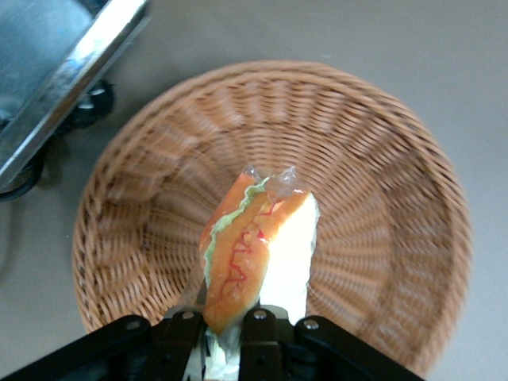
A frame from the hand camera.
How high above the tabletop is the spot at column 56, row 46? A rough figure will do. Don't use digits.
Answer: Five centimetres.
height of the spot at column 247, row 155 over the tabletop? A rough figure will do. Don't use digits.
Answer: Two centimetres.
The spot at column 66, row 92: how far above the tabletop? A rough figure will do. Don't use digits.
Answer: Eight centimetres.
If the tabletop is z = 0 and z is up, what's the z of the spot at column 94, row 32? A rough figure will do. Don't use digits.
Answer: Eight centimetres.
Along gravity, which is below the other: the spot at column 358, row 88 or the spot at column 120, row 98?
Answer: The spot at column 120, row 98.
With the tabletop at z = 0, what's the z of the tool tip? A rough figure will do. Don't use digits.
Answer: Twelve centimetres.
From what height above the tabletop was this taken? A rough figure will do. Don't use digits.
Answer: Twenty-seven centimetres.
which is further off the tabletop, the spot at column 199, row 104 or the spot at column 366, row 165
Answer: The spot at column 199, row 104.
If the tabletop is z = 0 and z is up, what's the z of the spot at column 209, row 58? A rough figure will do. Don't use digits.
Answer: Zero centimetres.
